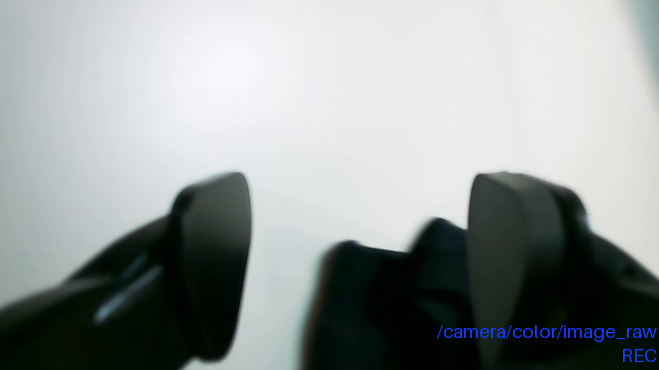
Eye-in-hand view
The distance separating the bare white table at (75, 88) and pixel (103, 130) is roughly 2 cm.
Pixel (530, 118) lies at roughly 42 cm from the camera.
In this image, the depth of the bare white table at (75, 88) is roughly 23 cm.
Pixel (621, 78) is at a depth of 54 cm.
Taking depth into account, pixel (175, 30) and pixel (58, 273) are 14 cm apart.
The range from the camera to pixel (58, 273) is 21 cm.
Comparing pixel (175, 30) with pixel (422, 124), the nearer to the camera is pixel (175, 30).
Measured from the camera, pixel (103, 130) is 23 cm away.
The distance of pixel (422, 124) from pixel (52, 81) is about 23 cm.
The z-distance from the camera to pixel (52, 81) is 22 cm.
